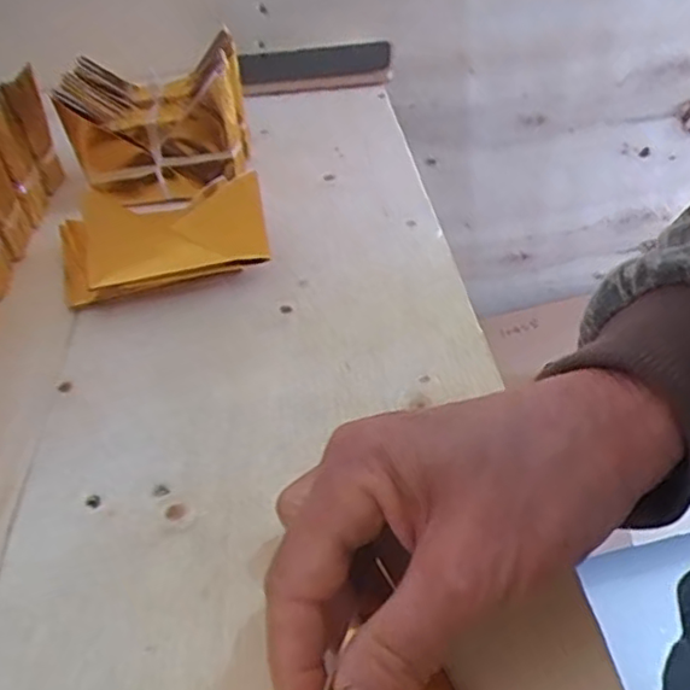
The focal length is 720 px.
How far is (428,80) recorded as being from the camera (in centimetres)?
68.4

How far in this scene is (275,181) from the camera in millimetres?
463

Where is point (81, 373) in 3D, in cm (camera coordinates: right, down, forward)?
(-12.5, 1.3, 34.2)

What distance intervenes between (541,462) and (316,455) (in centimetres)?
12.4

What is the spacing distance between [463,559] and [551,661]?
6.1 centimetres

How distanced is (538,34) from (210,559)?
1.955 ft

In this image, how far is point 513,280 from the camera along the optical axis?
0.863 m

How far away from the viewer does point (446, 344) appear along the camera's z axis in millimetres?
327

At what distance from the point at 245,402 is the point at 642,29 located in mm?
585

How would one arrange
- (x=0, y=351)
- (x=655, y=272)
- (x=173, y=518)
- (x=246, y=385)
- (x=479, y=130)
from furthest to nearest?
(x=479, y=130) > (x=0, y=351) > (x=246, y=385) > (x=173, y=518) > (x=655, y=272)

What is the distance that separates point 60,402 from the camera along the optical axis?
1.081ft

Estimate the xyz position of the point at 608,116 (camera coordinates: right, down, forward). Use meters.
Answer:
(0.273, -0.237, 0.747)

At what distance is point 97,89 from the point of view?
431 millimetres

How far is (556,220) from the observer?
82.2cm

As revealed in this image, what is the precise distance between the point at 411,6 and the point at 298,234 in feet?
1.126

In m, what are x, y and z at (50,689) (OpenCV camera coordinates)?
(-0.093, 0.109, 0.228)

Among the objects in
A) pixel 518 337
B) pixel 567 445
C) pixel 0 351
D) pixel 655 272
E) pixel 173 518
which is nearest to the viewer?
pixel 567 445

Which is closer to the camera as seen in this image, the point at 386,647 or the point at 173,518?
the point at 386,647

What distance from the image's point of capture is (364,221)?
42.6 cm

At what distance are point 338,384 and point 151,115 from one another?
0.231 metres

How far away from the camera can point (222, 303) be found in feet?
1.225

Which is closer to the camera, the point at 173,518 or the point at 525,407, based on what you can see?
the point at 525,407
